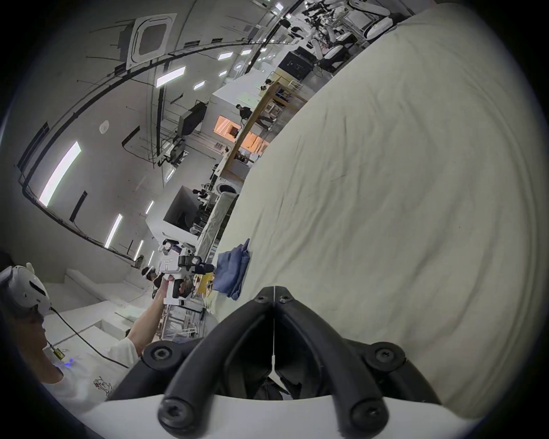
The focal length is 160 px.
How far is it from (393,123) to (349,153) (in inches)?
3.97

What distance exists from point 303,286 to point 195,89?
9244 mm

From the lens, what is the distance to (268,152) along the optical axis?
3.435 feet

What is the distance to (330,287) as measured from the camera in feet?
0.597

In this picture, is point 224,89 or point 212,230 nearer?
point 212,230

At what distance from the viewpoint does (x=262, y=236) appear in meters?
0.451

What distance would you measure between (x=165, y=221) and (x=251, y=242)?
705.2cm

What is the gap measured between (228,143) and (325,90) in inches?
315.88

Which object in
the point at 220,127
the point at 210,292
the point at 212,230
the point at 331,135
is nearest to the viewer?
the point at 331,135

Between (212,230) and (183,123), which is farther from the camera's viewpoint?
(183,123)

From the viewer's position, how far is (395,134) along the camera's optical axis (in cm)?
17.5

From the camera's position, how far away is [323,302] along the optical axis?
0.179 m

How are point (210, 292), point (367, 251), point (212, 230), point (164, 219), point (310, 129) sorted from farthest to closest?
point (164, 219)
point (212, 230)
point (210, 292)
point (310, 129)
point (367, 251)

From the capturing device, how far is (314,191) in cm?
31.6

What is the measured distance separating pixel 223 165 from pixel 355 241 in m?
2.794

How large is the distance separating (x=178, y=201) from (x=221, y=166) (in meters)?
5.217

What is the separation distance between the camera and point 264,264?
0.364m

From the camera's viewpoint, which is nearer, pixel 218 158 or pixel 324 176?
pixel 324 176

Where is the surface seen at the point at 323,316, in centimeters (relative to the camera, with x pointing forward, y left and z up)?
(16.7, -5.9, -11.6)

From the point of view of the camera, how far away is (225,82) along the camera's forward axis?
6.037m

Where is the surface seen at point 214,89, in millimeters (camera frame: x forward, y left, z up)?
(6082, 3021, 6554)

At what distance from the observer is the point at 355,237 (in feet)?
0.602

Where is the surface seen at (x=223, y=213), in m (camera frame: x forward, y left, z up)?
(2.077, 0.676, 0.086)
